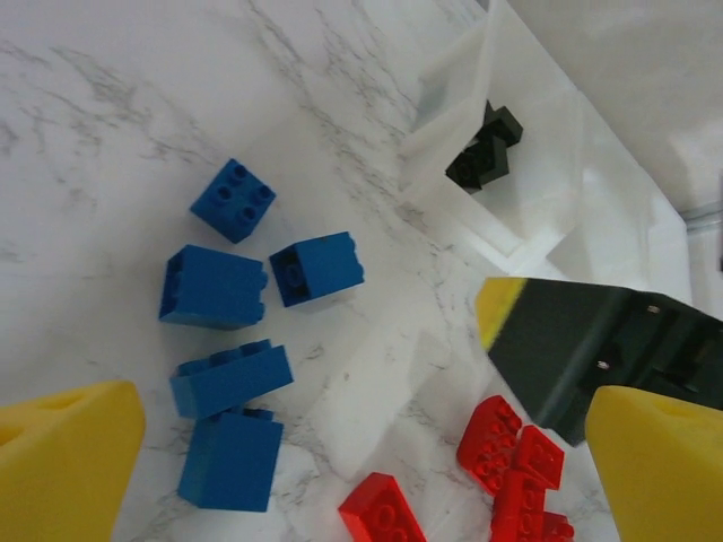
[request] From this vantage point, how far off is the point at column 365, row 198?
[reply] Around 31.6 cm.
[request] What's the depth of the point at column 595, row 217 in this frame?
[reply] That's 45.3 cm.
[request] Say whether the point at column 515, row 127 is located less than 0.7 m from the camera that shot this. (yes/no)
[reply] Yes
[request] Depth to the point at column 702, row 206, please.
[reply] Approximately 75.4 cm.
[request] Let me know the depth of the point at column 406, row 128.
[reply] Somewhere near 36.0 cm.
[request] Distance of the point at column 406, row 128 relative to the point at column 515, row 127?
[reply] They're about 11.3 cm apart.
